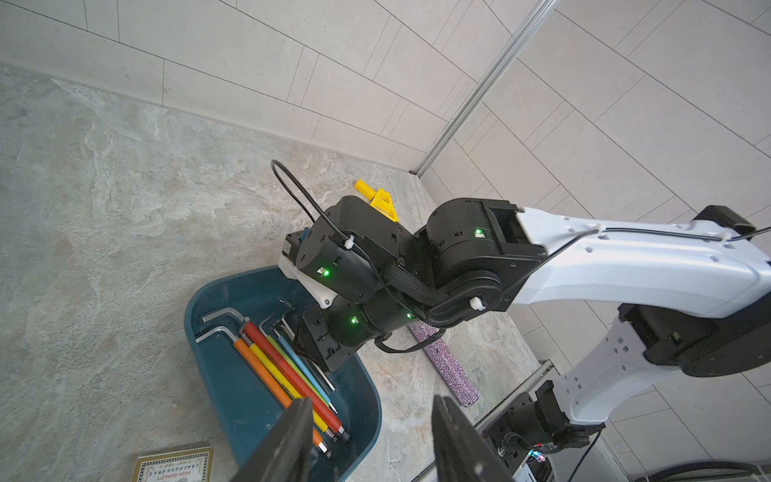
Input: How far should the hand move laterally to line up with the small card seen at 186,466, in cm?
Output: The TCP must translate sideways to align with the small card seen at 186,466, by 17.1 cm left.
Input: how far forward along the gripper's axis is the small card seen at 186,466 relative to the finger tips
I need it in cm.
Output: The axial distance from the jaws to the small card seen at 186,466 is 7.1 cm.
